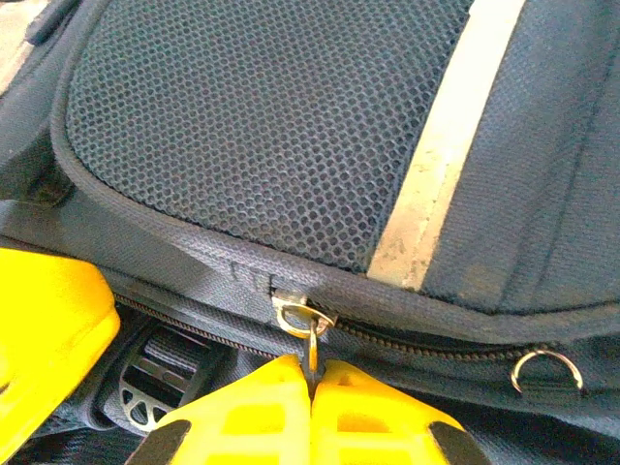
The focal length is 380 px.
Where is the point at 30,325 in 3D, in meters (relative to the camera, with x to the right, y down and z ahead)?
(-0.060, 0.019, 0.081)

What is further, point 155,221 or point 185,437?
point 155,221

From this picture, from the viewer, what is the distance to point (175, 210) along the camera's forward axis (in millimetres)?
89

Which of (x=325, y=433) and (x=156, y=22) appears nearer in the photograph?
(x=325, y=433)

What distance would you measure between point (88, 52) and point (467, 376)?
0.140 meters

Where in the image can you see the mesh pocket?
[262, 126]

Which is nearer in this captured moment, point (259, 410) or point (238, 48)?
point (259, 410)

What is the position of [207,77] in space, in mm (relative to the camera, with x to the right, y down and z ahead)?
(-28, -43, 103)

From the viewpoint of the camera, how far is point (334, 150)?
9.0 centimetres

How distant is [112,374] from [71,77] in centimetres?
9.0

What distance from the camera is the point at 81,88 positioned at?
0.356 feet

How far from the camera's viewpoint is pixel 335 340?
0.098m

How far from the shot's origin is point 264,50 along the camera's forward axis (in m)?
0.105

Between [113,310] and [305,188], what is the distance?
0.065 meters

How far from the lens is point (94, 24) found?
0.118 m

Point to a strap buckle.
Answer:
[155, 378]

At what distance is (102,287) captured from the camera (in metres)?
0.103

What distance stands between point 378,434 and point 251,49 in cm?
9.9

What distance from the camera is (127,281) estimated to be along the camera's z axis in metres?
0.117
